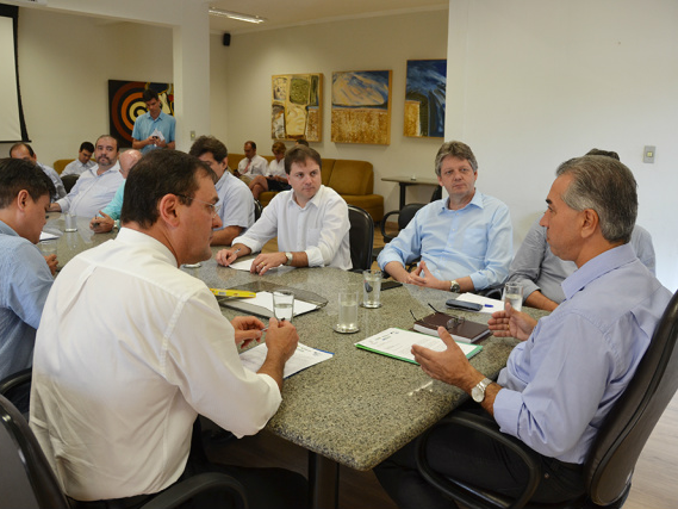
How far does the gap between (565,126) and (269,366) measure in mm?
3403

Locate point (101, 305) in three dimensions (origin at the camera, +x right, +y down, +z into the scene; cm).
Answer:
(-46, 10, 111)

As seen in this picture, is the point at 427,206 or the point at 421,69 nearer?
the point at 427,206

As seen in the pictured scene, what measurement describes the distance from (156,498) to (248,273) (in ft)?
4.85

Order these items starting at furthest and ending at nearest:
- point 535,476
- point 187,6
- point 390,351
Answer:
point 187,6, point 390,351, point 535,476

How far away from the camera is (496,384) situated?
1.41m

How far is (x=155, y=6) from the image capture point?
664 centimetres

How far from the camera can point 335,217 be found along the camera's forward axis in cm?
291

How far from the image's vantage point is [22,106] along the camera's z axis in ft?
25.9

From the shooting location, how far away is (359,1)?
7691 millimetres

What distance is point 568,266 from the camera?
8.76 feet

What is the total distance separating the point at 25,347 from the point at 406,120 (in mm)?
7122

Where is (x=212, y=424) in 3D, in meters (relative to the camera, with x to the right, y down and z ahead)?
(-0.52, 0.70, 2.36)

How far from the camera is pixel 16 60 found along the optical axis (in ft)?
25.0

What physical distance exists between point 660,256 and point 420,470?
10.2 ft

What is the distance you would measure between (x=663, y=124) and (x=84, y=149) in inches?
246

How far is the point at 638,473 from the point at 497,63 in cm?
303

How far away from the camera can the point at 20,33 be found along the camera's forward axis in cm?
784

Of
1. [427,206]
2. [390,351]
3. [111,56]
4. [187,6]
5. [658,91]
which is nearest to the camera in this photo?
[390,351]

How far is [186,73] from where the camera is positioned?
7.06 meters

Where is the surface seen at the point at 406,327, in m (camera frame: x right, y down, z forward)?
(0.22, 0.24, 1.85)

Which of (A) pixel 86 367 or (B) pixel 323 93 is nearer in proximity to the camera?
(A) pixel 86 367

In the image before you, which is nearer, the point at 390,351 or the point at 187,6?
the point at 390,351
